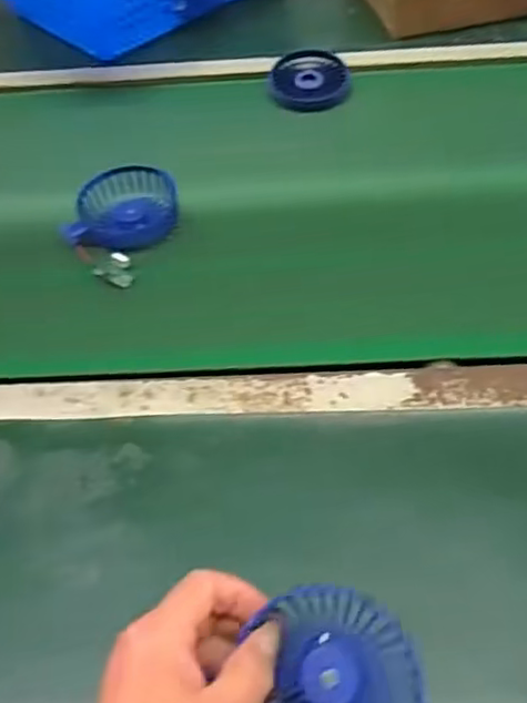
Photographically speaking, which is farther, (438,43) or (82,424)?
(438,43)

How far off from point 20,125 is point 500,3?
2.161ft

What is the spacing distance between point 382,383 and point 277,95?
391 millimetres

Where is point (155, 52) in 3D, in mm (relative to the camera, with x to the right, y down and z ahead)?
(-134, -371, 848)

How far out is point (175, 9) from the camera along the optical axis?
2.693 feet

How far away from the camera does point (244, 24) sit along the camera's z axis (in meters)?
0.907

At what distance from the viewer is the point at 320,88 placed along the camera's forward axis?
0.753 metres

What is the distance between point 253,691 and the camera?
1.067 ft

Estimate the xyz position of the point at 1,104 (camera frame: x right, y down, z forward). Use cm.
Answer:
(-36.3, -34.2, 95.3)

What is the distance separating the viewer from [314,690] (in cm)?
35.2

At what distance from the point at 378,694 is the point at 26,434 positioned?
29.7 centimetres

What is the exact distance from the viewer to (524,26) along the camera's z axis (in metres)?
0.773

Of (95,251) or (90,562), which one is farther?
(95,251)

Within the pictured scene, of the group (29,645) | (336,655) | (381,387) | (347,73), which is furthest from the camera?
(347,73)

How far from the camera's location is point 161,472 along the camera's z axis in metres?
0.475

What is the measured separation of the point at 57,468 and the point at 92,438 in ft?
0.103

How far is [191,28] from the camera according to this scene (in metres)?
0.884

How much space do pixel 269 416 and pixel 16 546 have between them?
0.184 metres

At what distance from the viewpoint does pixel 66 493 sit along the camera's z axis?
483mm

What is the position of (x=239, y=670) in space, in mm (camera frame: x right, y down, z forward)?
(-11, 143, 328)

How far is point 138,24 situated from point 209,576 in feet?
2.202

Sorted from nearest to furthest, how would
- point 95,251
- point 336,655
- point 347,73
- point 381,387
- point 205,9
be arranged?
point 336,655, point 381,387, point 95,251, point 347,73, point 205,9

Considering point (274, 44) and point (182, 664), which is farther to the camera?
point (274, 44)
